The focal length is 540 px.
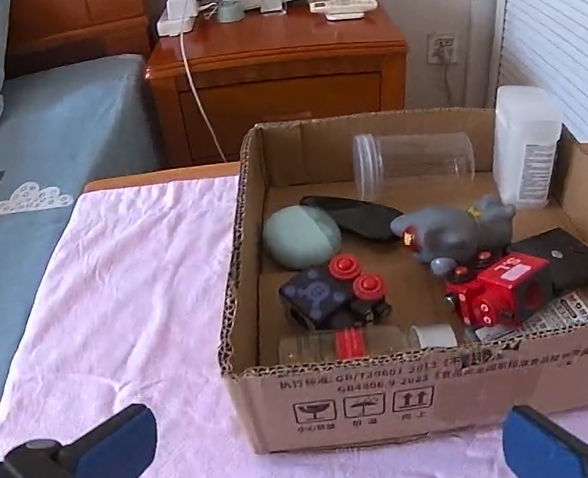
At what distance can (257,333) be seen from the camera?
0.329m

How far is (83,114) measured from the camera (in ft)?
2.775

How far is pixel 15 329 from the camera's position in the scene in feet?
1.621

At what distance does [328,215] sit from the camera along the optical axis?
15.33 inches

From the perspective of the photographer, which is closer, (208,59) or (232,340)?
(232,340)

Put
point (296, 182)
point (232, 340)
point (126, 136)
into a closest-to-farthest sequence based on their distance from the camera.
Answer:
point (232, 340), point (296, 182), point (126, 136)

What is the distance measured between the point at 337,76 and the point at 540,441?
3.025 feet

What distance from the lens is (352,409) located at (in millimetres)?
253

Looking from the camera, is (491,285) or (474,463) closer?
(474,463)

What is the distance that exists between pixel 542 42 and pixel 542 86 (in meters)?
0.100

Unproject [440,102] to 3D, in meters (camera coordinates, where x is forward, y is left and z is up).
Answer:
(1.447, -0.403, 0.385)

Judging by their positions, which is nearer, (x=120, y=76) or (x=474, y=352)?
(x=474, y=352)

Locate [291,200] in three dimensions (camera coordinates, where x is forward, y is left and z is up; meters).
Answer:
(0.443, 0.003, 0.032)

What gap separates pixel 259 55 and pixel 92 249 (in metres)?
0.599

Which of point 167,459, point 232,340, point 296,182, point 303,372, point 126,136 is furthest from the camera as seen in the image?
point 126,136

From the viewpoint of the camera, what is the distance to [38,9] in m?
0.996

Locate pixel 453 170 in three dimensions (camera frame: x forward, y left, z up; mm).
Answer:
(407, -124, 54)

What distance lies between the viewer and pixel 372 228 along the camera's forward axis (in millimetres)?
385

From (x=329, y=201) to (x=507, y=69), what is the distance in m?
1.064

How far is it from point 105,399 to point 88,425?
0.068 feet

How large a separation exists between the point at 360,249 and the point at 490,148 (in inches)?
6.12

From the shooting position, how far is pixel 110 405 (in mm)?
319

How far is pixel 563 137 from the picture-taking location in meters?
0.386
